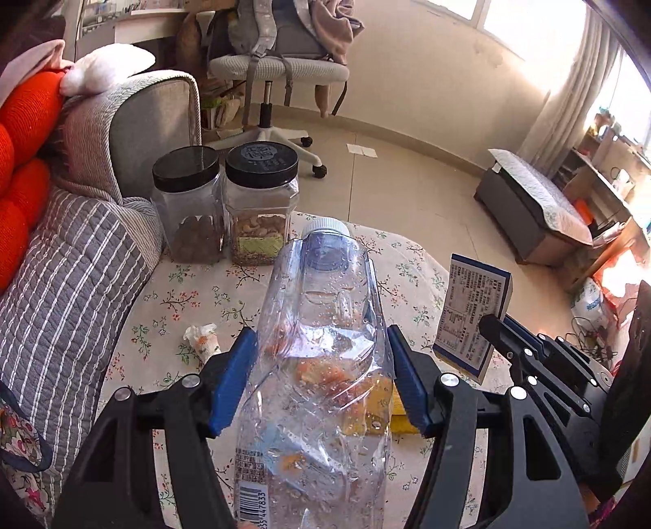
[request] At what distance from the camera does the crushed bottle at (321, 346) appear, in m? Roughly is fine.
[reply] 0.10 meters.
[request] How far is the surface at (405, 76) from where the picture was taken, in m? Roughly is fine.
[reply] 1.15 meters.
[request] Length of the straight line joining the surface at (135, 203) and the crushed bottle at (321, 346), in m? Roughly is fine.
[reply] 0.33 meters.
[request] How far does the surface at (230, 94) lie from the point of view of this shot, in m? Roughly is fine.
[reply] 1.15 meters.
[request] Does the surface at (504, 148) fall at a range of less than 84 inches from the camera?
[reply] Yes.
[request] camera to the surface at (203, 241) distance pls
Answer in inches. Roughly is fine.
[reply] 13 inches.
